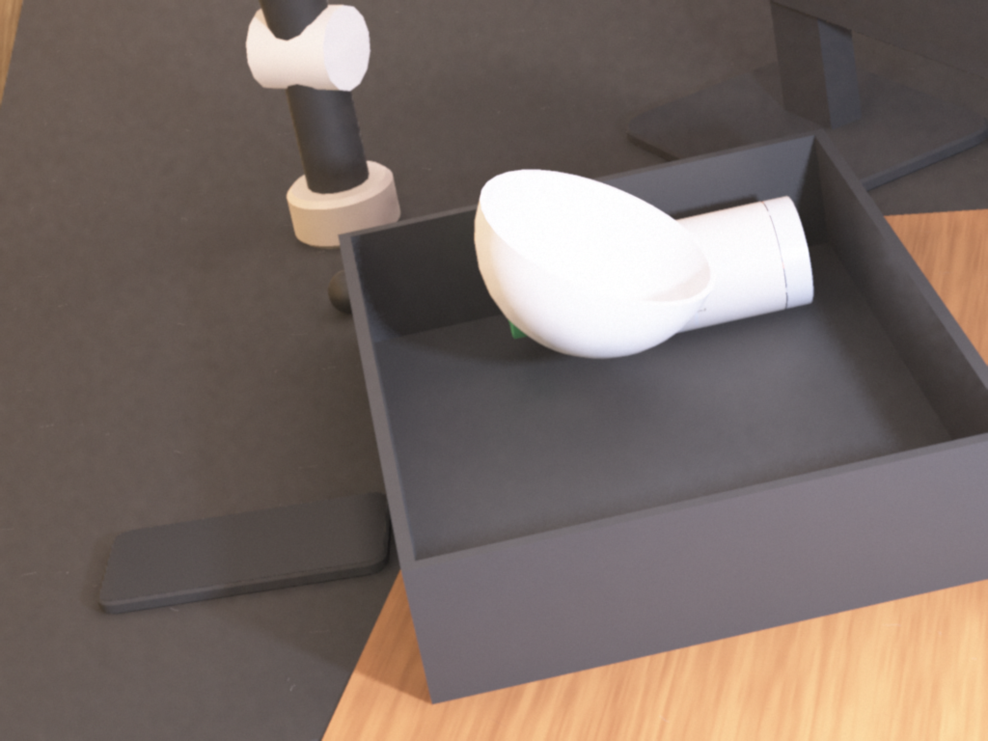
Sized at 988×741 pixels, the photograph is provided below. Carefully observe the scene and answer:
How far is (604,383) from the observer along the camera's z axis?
1.452 meters

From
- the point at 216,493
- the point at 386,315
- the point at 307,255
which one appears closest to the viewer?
the point at 216,493

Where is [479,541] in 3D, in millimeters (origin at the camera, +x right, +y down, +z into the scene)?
(-8, 89, 1322)

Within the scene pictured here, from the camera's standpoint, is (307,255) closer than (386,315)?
No

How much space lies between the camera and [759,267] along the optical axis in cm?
145.4

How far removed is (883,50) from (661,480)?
23.72 inches

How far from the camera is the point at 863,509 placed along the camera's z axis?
118.7 cm

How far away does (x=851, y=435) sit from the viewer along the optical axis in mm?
1350

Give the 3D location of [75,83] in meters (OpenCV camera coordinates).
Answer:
(-0.344, -0.236, 2.091)

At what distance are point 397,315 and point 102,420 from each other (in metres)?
0.189

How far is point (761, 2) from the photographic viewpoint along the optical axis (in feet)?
6.464

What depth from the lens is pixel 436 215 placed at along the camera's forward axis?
1.525m

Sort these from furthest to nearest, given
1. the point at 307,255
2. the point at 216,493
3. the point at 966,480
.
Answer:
the point at 307,255
the point at 216,493
the point at 966,480

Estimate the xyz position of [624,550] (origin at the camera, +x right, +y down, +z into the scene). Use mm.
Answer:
(61, 84, 1180)

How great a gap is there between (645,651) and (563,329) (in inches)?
8.43

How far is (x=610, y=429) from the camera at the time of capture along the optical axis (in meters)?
1.403

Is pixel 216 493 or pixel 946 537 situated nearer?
pixel 946 537

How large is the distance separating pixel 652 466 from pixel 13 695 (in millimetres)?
354

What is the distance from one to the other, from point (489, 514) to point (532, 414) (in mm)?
106

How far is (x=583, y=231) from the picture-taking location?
1452 mm

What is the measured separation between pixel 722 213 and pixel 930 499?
330 millimetres

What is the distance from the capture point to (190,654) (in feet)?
4.213
